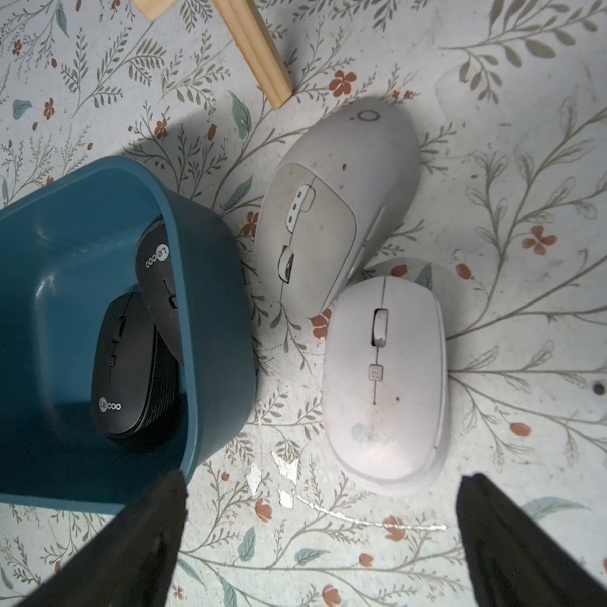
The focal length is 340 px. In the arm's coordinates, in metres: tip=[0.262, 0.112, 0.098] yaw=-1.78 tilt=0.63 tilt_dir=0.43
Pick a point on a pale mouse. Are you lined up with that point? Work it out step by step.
Pale mouse: at (385, 374)
Spot straight below the gripper: (381, 425)
Error right in the image: about 0.002 m
Error up in the image: about 0.021 m
Image right, in the arm's axes = (cos(yaw), sin(yaw)) = (cos(-1.78), sin(-1.78)) = (-0.208, -0.978)
Image up, in the arm's axes = (-sin(yaw), cos(yaw)) = (0.978, -0.208)
Move = error right * image right + error up * image up = 0.002 * (-0.208, -0.978) + 0.021 * (0.978, -0.208) = (0.020, -0.006) m
Target = tip + move = (0.262, 0.112) + (0.020, -0.006) = (0.282, 0.106) m
Distance to move = sqrt(0.020^2 + (-0.006)^2) = 0.021 m
Lined up (within 0.02 m)? 0.021 >= 0.02, so no
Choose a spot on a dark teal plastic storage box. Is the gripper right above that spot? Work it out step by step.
Dark teal plastic storage box: at (31, 274)
Spot straight below the gripper: (381, 425)
Error right in the image: about -0.292 m
Error up in the image: about 0.071 m
Image right, in the arm's axes = (cos(yaw), sin(yaw)) = (cos(-1.78), sin(-1.78)) = (-0.208, -0.978)
Image up, in the arm's axes = (-sin(yaw), cos(yaw)) = (0.978, -0.208)
Move = error right * image right + error up * image up = -0.292 * (-0.208, -0.978) + 0.071 * (0.978, -0.208) = (0.130, 0.271) m
Target = tip + move = (0.262, 0.112) + (0.130, 0.271) = (0.392, 0.383) m
Distance to move = sqrt(0.130^2 + 0.271^2) = 0.301 m
Lined up (within 0.02 m)? 0.301 >= 0.02, so no
